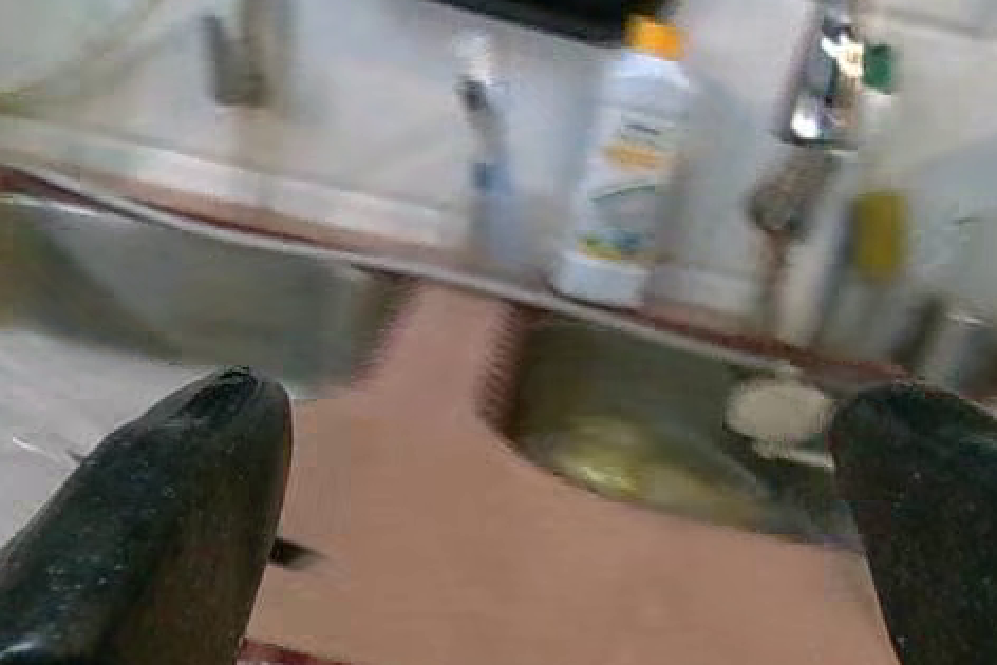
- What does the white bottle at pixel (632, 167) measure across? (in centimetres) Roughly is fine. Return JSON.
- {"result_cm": 7}
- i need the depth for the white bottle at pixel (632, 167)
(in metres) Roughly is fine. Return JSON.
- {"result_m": 0.66}
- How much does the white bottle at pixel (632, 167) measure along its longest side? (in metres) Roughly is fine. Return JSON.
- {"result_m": 0.22}
